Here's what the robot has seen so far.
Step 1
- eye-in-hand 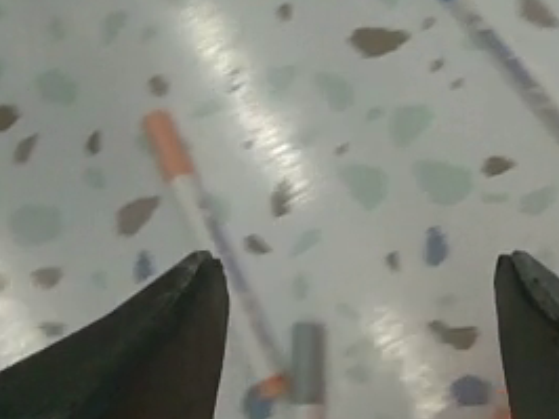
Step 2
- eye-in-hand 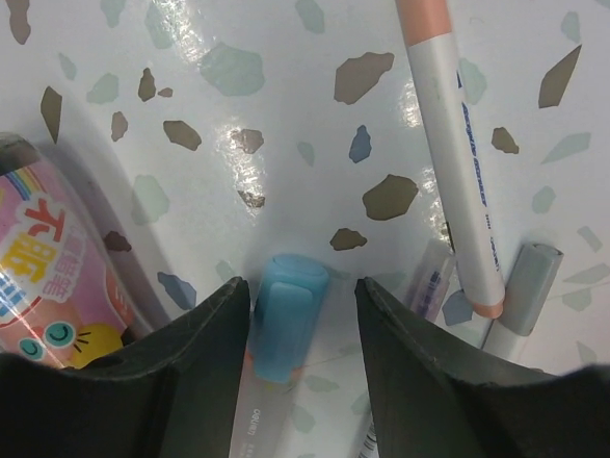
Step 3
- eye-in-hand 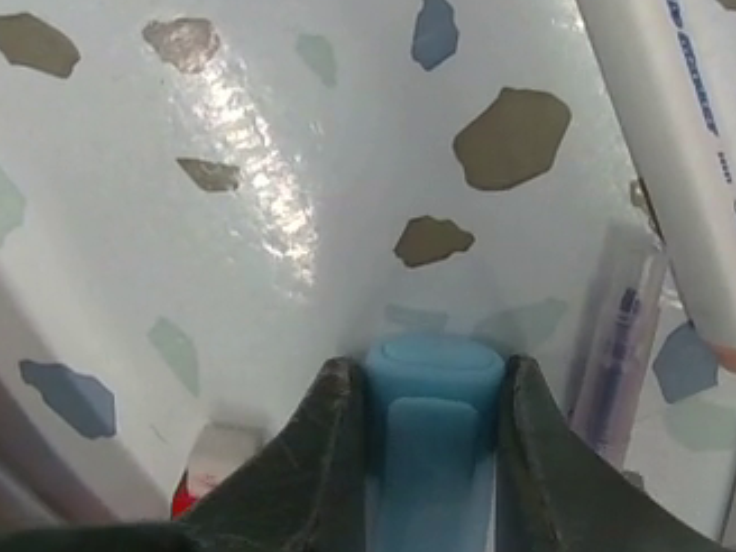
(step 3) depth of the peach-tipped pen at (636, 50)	12.8 centimetres
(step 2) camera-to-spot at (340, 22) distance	12.4 centimetres
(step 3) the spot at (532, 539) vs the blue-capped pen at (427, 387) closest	the spot at (532, 539)
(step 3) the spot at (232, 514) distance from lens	8.2 centimetres
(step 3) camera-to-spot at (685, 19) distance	12.4 centimetres
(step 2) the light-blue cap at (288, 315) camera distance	13.9 centimetres
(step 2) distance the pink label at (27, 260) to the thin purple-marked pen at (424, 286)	12.9 centimetres
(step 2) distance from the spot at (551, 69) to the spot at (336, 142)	6.8 centimetres
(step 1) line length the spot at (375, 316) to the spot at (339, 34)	12.1 centimetres
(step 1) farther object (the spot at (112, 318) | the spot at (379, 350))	the spot at (379, 350)
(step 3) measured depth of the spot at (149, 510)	16.8 centimetres
